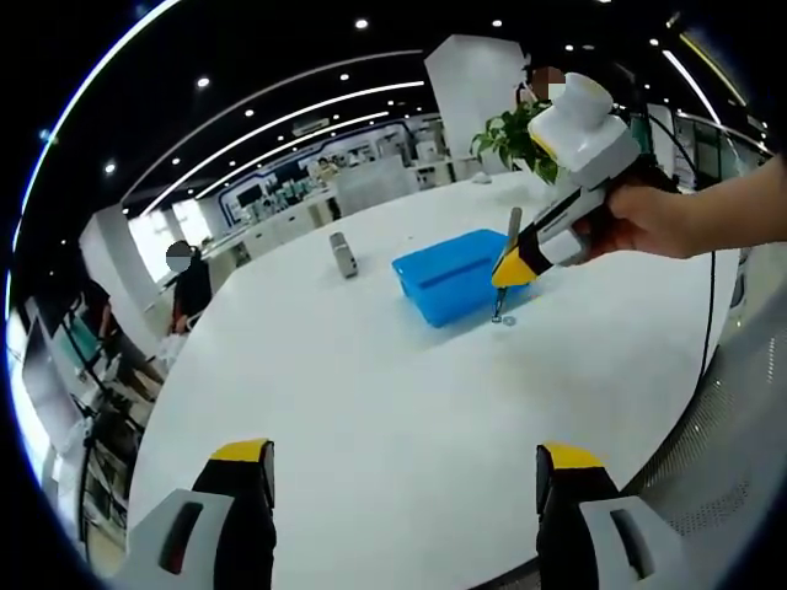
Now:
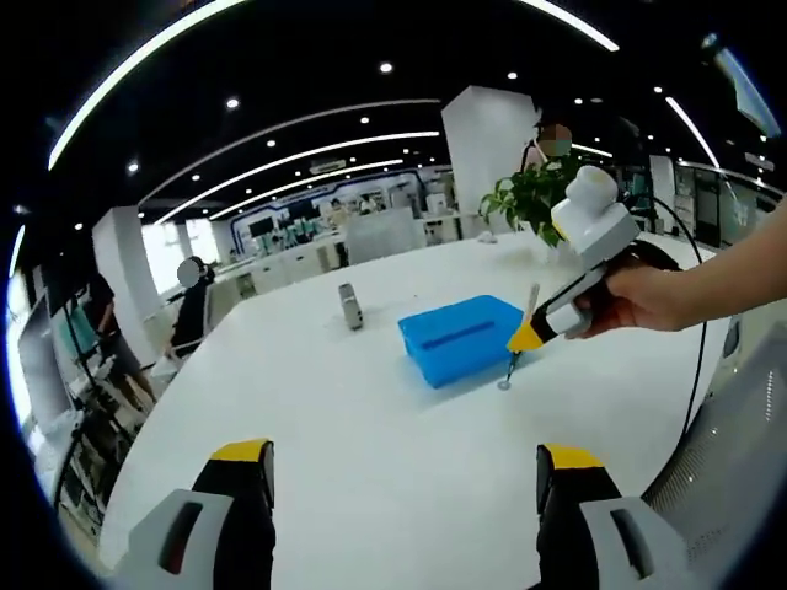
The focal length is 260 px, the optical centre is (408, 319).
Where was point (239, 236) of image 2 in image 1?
[228, 209]
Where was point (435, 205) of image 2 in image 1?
[426, 152]
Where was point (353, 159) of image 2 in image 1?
[336, 116]
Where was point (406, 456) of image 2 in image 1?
[408, 403]
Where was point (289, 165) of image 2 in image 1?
[271, 131]
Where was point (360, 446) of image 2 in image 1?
[360, 396]
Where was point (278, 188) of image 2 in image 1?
[262, 155]
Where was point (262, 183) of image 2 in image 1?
[245, 153]
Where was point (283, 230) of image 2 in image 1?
[272, 195]
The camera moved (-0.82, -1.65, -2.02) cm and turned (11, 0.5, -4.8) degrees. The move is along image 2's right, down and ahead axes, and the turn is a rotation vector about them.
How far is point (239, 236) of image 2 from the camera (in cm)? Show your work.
In image 1: (228, 209)
Lens distortion: too large to triangulate
Estimated depth ≈ 492.9 cm
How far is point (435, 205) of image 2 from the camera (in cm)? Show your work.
In image 1: (426, 152)
Lens distortion: too large to triangulate
Estimated depth ≈ 347.1 cm
